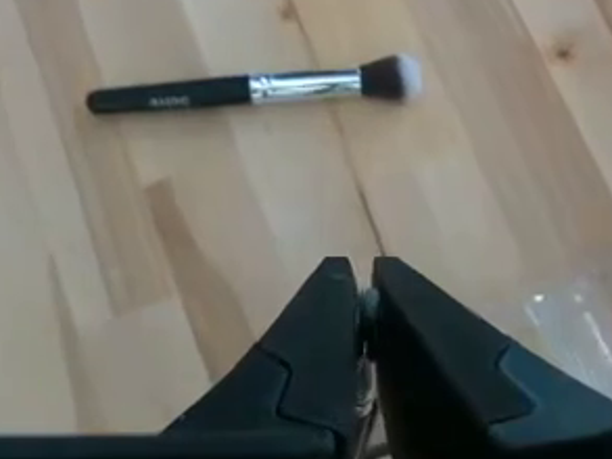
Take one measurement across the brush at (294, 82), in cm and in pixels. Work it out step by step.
True size: about 13.6 cm
Edges: (94, 91), (420, 77)
Size in the image = sqrt((420 - 94)^2 + (91 - 77)^2) = 326 px
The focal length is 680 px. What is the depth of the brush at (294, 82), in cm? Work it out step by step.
Depth = focal length * true size / size in the image = 680 * 13.6 / 326 = 28.4 cm
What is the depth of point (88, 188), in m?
0.288
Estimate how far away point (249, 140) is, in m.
0.289
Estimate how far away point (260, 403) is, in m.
0.063
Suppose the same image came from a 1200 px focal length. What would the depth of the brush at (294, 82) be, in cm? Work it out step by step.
Depth = focal length * true size / size in the image = 1200 * 13.6 / 326 = 50.1 cm
